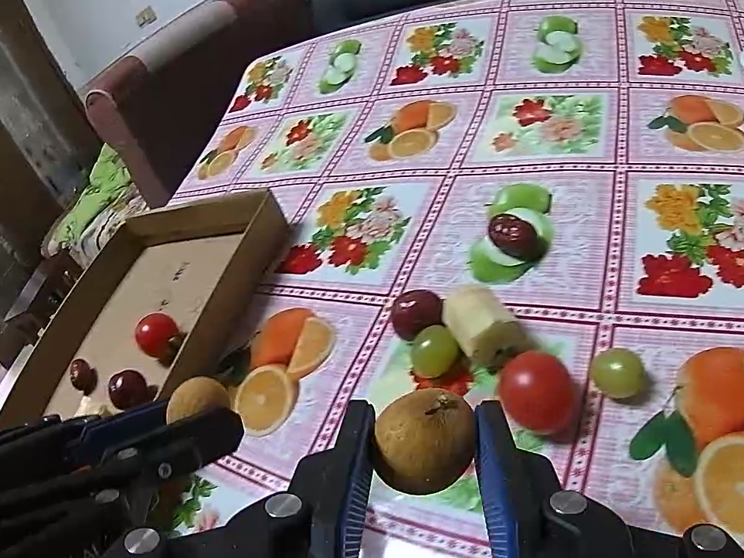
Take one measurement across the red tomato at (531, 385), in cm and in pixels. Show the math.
Actual span ≈ 3.6 cm
Opposite edges: (508, 362), (570, 424)
Span in the image = √((570 - 508)² + (424 - 362)²) = 88 px
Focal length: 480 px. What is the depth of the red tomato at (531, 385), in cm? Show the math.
Depth = focal length · actual span / span in the image = 480 · 3.6 / 88 = 19.6 cm
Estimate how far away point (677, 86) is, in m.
0.330
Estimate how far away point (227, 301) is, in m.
0.299
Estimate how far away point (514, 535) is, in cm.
7.9
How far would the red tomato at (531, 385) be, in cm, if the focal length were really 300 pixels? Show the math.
Depth = focal length · actual span / span in the image = 300 · 3.6 / 88 = 12.3 cm
